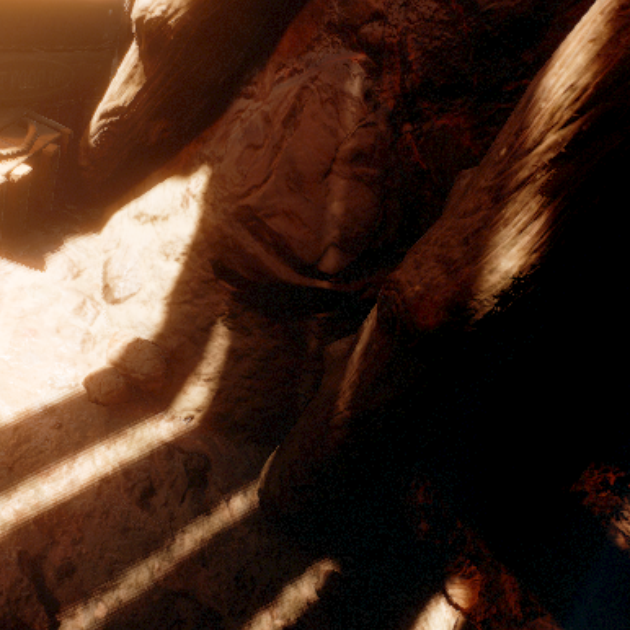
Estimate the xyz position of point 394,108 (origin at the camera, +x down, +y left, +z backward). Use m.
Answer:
(-0.70, -0.26, -1.75)

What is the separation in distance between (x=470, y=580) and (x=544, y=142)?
74.8 inches

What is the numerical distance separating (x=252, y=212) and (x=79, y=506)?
52.0 inches

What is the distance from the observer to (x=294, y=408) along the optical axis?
240 cm

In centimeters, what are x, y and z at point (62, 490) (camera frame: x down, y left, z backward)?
(65, 95, -191)

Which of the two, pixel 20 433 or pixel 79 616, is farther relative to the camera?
pixel 20 433

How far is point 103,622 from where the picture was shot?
5.73 feet

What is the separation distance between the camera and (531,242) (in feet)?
4.22

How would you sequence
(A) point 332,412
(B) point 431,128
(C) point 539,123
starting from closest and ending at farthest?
1. (C) point 539,123
2. (B) point 431,128
3. (A) point 332,412

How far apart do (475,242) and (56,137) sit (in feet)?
7.45

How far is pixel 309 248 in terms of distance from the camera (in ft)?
6.89

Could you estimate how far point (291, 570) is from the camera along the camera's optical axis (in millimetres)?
2170

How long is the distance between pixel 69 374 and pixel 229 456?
2.60ft

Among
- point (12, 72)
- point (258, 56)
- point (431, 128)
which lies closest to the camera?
point (431, 128)

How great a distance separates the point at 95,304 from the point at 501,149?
199 centimetres

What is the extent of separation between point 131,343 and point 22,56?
1.51 metres

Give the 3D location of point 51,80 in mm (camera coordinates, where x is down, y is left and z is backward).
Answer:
(-1244, 1400, -2548)

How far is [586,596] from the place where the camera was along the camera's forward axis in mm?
2114

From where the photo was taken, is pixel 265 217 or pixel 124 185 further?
pixel 124 185

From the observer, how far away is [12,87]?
2.39 metres

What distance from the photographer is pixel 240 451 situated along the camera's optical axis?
238cm

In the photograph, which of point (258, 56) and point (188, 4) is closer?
point (188, 4)

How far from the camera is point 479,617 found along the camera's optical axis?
242cm
